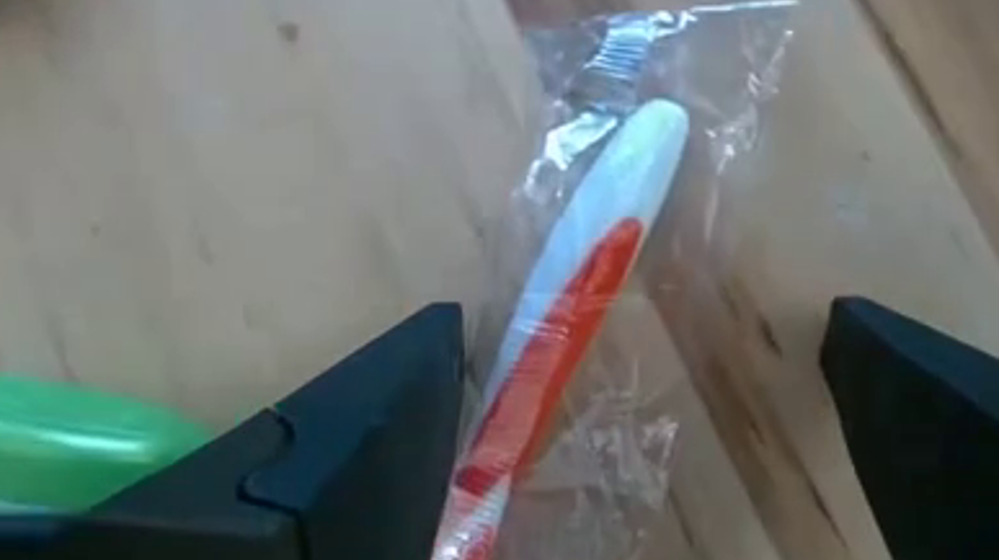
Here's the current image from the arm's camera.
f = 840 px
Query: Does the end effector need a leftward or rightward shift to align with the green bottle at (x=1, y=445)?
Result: Left
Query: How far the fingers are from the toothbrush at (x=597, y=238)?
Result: 1.7cm
